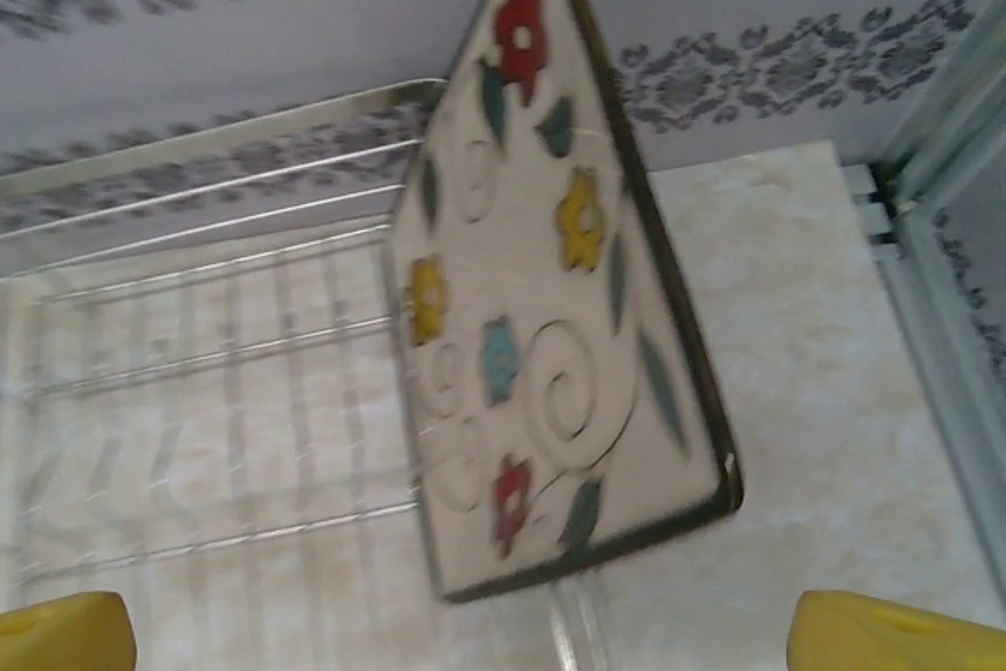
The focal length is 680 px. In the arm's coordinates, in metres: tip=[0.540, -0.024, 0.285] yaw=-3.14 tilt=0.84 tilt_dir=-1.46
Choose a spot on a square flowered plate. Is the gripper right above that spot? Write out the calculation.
Square flowered plate: pixel (572, 436)
Where the gripper would land: (521, 639)
Error right in the image ≈ 0.024 m
Error up in the image ≈ 0.061 m
Image right, in the arm's axes = (cos(yaw), sin(yaw)) = (cos(-3.14), sin(-3.14)) = (-1.000, -0.002)
Image up, in the arm's axes = (-sin(yaw), cos(yaw)) = (0.002, -1.000)
Move = error right × image right + error up × image up = 0.024 × (-1.000, -0.002) + 0.061 × (0.002, -1.000) = (-0.024, -0.061) m
Target = tip + move = (0.540, -0.024) + (-0.024, -0.061) = (0.516, -0.085) m
Distance to move = √((-0.024)² + (-0.061)²) = 0.066 m
Lined up (within 0.02 m)? 0.066 ≥ 0.02, so no
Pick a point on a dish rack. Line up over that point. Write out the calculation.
Dish rack: pixel (179, 436)
Where the gripper would land: (521, 639)
Error right in the image ≈ -0.201 m
Error up in the image ≈ 0.114 m
Image right, in the arm's axes = (cos(yaw), sin(yaw)) = (cos(-3.14), sin(-3.14)) = (-1.000, -0.002)
Image up, in the arm's axes = (-sin(yaw), cos(yaw)) = (0.002, -1.000)
Move = error right × image right + error up × image up = -0.201 × (-1.000, -0.002) + 0.114 × (0.002, -1.000) = (0.201, -0.114) m
Target = tip + move = (0.540, -0.024) + (0.201, -0.114) = (0.741, -0.138) m
Distance to move = √(0.201² + (-0.114)²) = 0.231 m
Already lined up (within 0.02 m)? 0.231 ≥ 0.02, so no
